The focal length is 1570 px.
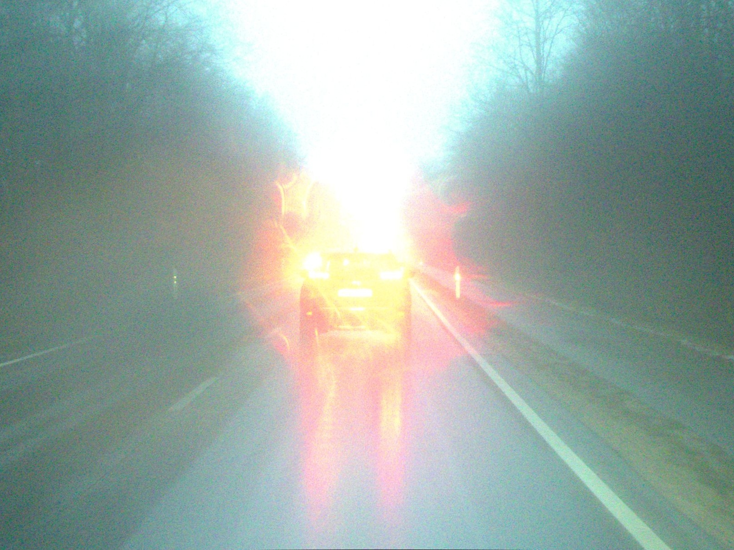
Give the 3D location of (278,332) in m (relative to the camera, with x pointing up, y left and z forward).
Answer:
(-0.86, 1.32, 23.43)

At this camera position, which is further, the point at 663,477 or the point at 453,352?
the point at 453,352

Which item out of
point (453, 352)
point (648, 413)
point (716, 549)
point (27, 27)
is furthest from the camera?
point (27, 27)

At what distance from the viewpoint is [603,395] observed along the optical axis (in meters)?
17.2

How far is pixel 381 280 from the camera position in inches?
923

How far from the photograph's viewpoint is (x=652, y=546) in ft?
27.0

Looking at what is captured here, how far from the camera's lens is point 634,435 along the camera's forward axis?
13372 mm

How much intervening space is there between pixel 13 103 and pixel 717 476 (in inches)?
2299

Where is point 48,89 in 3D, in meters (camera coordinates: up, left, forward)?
(7.89, 13.62, 67.42)

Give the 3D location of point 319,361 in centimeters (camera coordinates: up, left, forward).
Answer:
(-128, 71, 2347)

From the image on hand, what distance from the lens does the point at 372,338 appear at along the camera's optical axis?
23.5 meters

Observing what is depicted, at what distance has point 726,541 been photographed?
28.8 ft

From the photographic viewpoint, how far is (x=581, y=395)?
55.9 ft

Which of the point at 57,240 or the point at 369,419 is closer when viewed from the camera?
the point at 369,419

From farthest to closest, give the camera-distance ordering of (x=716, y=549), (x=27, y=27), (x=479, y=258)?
(x=27, y=27) → (x=479, y=258) → (x=716, y=549)

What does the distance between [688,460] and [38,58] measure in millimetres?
57719

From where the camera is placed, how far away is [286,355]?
2338 centimetres

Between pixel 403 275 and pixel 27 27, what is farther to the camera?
pixel 27 27

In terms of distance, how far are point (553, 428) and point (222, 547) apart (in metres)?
5.83

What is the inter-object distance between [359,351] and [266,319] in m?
1.48

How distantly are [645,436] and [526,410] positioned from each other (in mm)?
1773

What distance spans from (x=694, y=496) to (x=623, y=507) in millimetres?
1076

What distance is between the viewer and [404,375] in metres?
23.3
